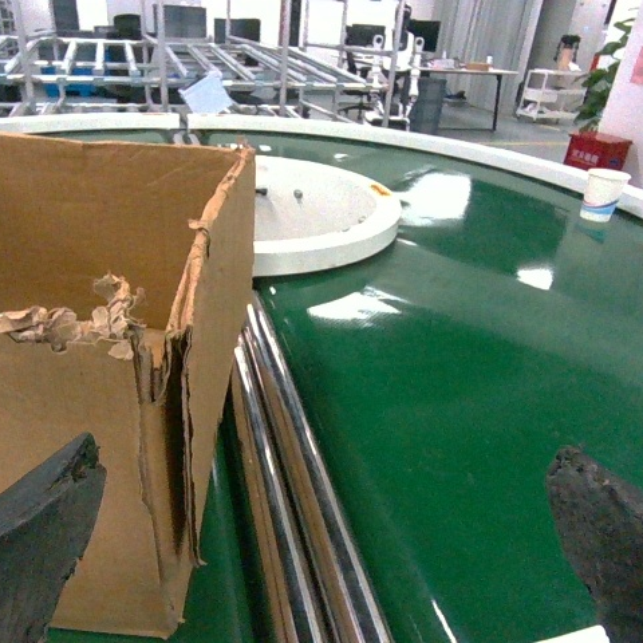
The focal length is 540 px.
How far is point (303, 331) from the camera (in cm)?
60.0
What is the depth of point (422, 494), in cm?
40.0
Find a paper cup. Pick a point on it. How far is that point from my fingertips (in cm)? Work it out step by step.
Where the fingertips would meet: pixel (323, 453), depth ~ 10.1 cm
Paper cup: pixel (604, 192), depth ~ 98.2 cm
Ahead = object depth - fingertip depth = 98.2 - 10.1 = 88.1 cm
Right of the fingertips ~ 59.9 cm
Down from the fingertips ~ -28.3 cm
Distance = sqrt(ahead**2 + right**2 + down**2) = sqrt(88.1**2 + 59.9**2 + (-28.3)**2) = 110.2 cm
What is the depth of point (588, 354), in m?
0.595
